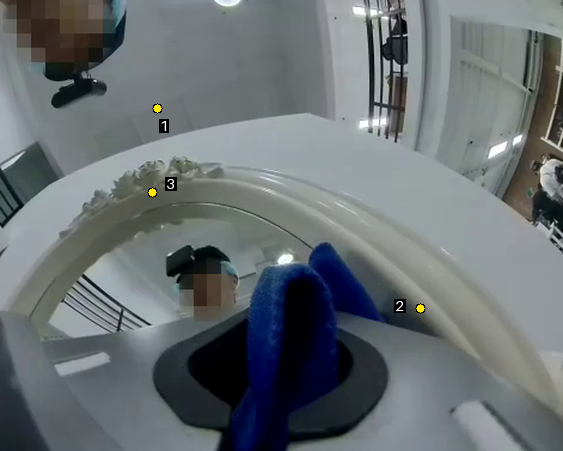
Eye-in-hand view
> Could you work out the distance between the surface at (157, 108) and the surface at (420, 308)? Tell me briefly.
About 3.68 meters, straight-line.
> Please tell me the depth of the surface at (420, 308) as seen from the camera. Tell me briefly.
0.08 meters or so.
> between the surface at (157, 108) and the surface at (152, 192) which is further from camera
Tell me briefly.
Probably the surface at (157, 108).
